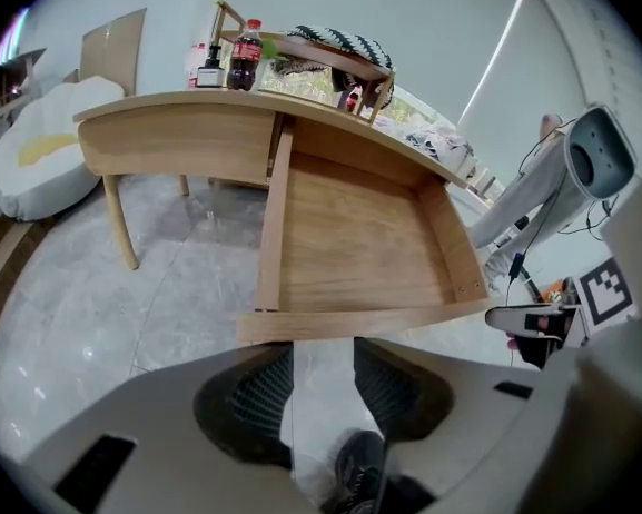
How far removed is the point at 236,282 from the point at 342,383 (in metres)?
0.411

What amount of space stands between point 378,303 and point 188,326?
450 mm

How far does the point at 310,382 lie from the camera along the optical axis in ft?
1.172

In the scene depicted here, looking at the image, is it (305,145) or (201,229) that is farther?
(201,229)

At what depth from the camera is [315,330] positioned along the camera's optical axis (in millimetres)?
101

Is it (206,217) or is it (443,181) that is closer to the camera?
(443,181)

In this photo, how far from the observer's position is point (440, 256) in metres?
0.294

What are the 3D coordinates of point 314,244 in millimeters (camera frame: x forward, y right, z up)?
(215, -9, 16)

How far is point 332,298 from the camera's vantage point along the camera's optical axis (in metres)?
0.192

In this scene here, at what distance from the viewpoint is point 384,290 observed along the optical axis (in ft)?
0.721

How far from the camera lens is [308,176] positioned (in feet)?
0.874

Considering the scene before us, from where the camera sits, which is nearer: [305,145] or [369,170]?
[305,145]

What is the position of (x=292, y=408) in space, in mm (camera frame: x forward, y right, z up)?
(305, -68, -351)

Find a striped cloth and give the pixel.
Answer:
(344, 43)

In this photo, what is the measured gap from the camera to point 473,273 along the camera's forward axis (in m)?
0.209

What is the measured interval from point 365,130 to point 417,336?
2.119ft

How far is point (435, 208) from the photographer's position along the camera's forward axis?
0.322 meters

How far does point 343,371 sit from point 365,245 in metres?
0.357
